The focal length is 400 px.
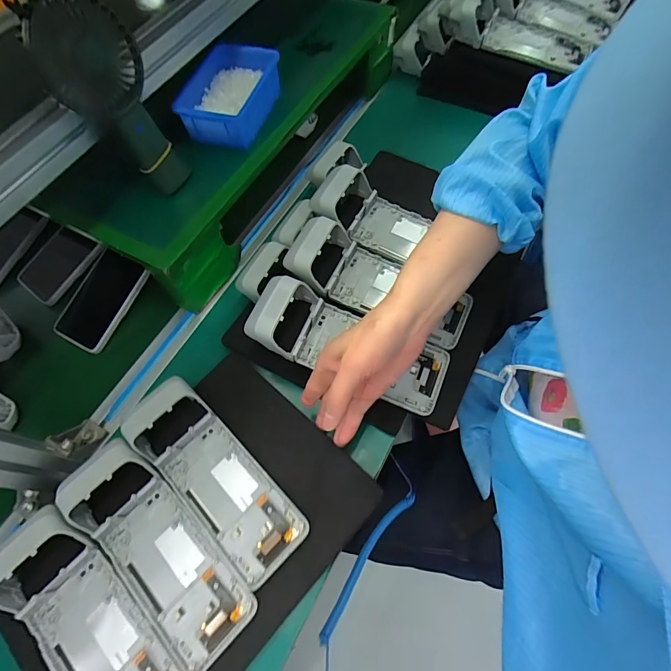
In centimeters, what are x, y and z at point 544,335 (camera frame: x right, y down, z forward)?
(19.1, 0.0, 36.4)

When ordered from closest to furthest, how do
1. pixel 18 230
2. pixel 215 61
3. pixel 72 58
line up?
1. pixel 72 58
2. pixel 215 61
3. pixel 18 230

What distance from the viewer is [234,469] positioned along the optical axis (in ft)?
1.42

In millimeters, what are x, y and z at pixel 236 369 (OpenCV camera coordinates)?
(-125, 43, 500)

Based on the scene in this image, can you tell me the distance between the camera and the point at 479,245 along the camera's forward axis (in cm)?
37.2

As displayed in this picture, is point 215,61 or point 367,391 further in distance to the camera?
point 215,61

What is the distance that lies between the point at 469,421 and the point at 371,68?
575mm

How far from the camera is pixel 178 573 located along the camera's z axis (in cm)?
39.2

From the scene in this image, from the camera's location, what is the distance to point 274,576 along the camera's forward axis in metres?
0.39

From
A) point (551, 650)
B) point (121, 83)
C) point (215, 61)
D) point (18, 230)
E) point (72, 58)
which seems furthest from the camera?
point (18, 230)

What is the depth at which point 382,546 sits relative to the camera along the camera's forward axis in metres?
0.56

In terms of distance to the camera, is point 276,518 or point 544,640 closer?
point 544,640

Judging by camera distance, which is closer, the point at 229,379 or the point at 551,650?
the point at 551,650

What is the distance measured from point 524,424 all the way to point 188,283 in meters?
0.40

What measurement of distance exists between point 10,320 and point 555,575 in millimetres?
679

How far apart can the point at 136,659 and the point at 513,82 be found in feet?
2.90

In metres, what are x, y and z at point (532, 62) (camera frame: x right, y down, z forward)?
(0.298, -0.412, 0.600)

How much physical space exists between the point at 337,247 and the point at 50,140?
32.6 centimetres

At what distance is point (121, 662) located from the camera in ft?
1.19

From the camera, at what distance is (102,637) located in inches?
14.58

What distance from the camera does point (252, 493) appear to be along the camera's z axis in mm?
421

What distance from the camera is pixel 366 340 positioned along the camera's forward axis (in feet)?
1.11

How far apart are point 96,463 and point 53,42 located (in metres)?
0.39
